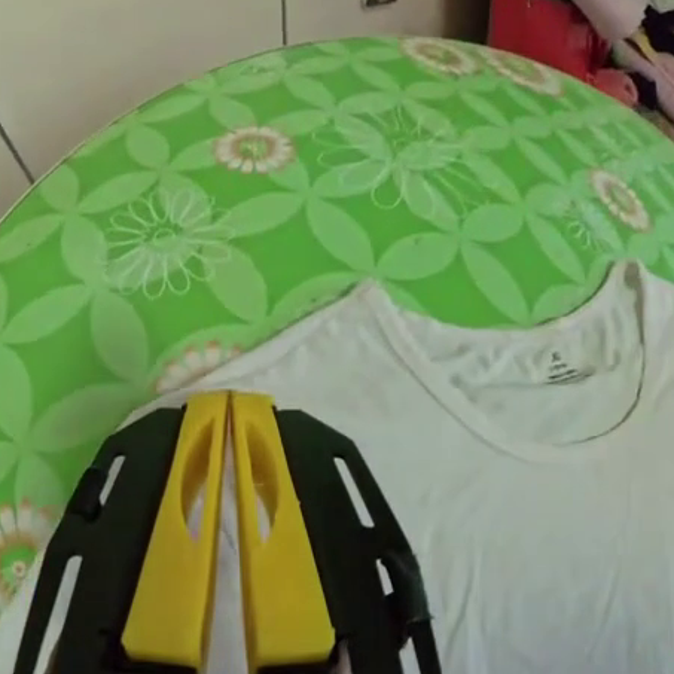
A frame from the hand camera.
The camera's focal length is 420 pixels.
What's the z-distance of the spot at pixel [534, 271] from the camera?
0.325 m.
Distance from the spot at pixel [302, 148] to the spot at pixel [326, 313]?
0.162 m.
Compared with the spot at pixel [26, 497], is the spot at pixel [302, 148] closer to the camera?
No.
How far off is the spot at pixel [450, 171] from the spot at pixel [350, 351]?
0.203 m.
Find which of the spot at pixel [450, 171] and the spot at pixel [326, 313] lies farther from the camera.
The spot at pixel [450, 171].
